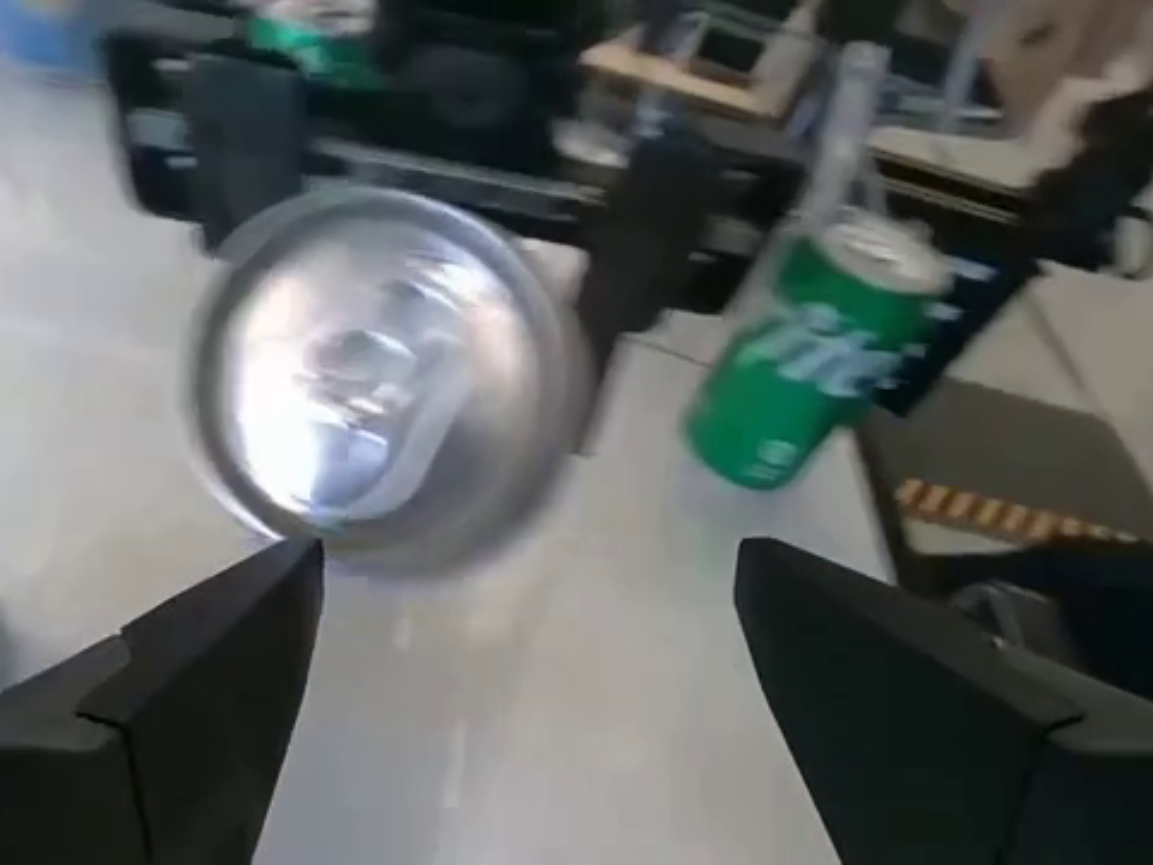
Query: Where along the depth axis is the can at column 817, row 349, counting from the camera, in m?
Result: 0.302 metres
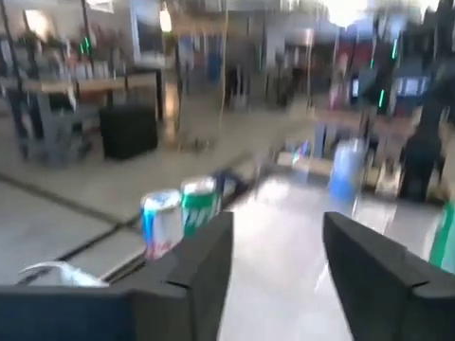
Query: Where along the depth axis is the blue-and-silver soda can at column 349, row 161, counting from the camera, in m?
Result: 0.615 metres
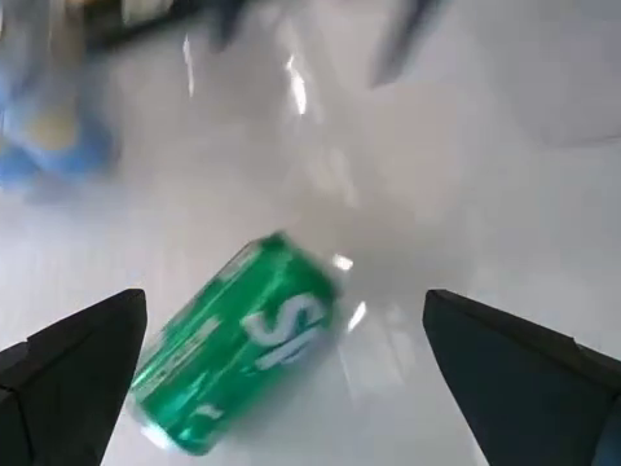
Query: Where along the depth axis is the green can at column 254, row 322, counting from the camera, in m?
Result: 0.209 metres
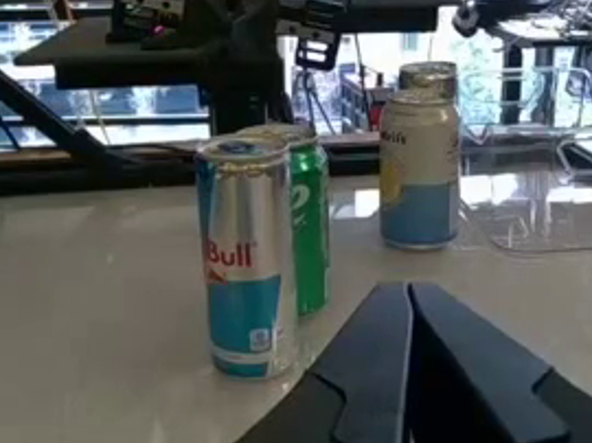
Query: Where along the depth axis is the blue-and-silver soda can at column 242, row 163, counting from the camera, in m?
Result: 0.371 metres
